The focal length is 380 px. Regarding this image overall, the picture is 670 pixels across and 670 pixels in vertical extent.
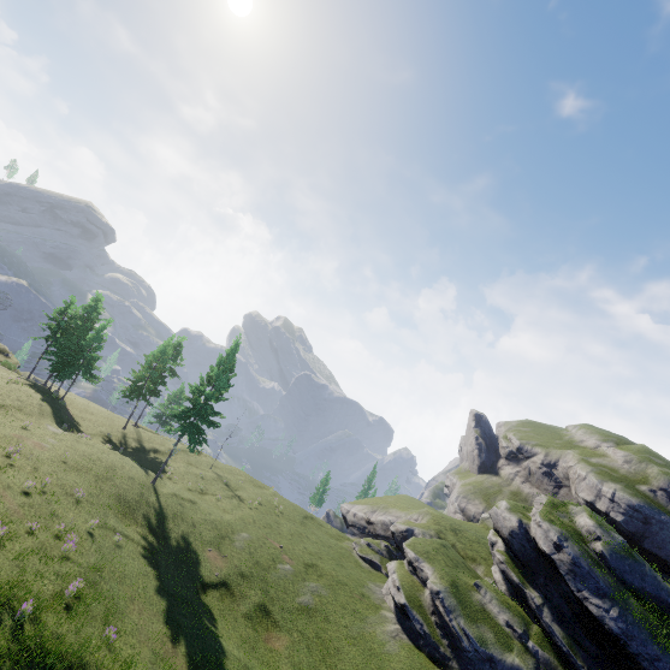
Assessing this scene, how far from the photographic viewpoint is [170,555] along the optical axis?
90.3 feet

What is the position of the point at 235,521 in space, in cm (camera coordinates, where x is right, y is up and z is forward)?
(-979, -1819, 3754)

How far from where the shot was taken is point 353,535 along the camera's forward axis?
182 ft

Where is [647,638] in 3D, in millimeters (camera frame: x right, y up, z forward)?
(20727, -20171, 26658)

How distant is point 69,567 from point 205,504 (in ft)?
63.6

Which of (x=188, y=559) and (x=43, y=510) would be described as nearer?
(x=43, y=510)

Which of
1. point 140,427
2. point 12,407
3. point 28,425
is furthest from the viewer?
point 140,427

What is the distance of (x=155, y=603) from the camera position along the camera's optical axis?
877 inches

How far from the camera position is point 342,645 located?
28.6 meters

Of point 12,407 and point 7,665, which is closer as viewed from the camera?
point 7,665

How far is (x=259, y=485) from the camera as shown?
53.5 m

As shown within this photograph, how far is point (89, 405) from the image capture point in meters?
51.4

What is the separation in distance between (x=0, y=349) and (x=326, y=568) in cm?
5053

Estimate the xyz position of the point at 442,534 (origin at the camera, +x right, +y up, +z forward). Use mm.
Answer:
(12197, -22975, 45079)

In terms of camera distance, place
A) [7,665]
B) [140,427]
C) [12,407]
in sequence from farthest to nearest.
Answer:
1. [140,427]
2. [12,407]
3. [7,665]

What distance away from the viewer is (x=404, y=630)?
32.3m

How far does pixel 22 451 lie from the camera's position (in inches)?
1037

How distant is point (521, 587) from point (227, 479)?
111 feet

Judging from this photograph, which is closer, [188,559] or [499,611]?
[188,559]

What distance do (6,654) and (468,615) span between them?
30.8 metres

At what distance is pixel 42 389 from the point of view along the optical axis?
4070cm

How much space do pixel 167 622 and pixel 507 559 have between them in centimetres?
2917

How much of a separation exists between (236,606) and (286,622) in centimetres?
397
